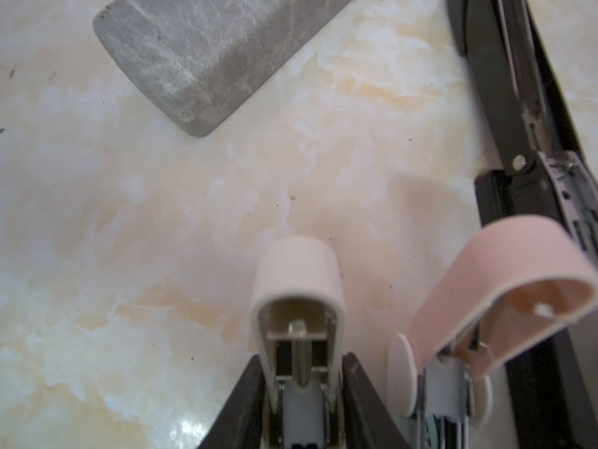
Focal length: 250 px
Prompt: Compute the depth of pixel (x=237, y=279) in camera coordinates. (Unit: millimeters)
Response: approx. 120 millimeters

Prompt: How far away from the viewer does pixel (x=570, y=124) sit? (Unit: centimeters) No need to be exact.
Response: approx. 11 centimeters

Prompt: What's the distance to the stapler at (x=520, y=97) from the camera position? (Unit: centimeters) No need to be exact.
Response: approx. 11 centimeters

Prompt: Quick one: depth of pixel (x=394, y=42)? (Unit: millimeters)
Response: approx. 157 millimeters

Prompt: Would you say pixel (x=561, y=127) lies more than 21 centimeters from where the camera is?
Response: no

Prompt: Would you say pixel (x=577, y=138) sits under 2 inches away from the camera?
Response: no

